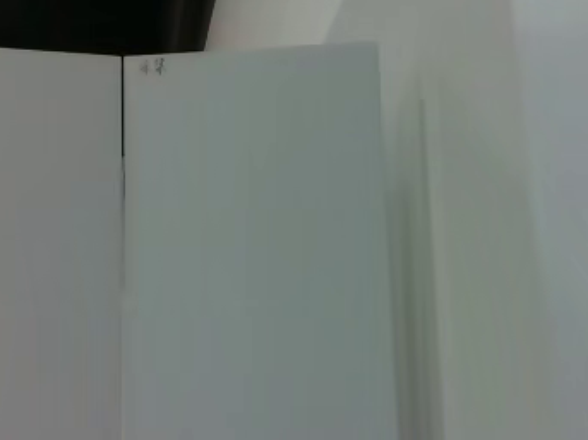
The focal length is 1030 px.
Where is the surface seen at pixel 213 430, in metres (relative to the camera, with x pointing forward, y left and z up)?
(1.155, 0.090, -0.236)

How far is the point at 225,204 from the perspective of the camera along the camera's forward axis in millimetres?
1259

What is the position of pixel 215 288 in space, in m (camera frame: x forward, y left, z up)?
(1.219, 0.092, -0.080)

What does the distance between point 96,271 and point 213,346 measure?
16.4 centimetres

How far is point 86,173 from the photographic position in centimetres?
127.5

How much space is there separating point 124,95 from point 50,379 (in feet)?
1.169

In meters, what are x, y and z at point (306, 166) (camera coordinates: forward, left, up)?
(1.273, -0.015, 0.065)

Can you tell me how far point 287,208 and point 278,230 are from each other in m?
0.030

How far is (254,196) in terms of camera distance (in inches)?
49.69

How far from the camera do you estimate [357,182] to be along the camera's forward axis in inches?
49.75

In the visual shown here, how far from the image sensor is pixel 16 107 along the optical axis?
51.27 inches

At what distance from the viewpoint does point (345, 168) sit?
1270mm

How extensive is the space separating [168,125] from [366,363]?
0.383m

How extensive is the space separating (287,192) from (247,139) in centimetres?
8.5

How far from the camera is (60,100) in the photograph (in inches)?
51.59

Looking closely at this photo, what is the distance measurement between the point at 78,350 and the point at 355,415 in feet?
1.060

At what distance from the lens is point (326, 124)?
1292 millimetres

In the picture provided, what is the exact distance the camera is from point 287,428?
1.157 meters
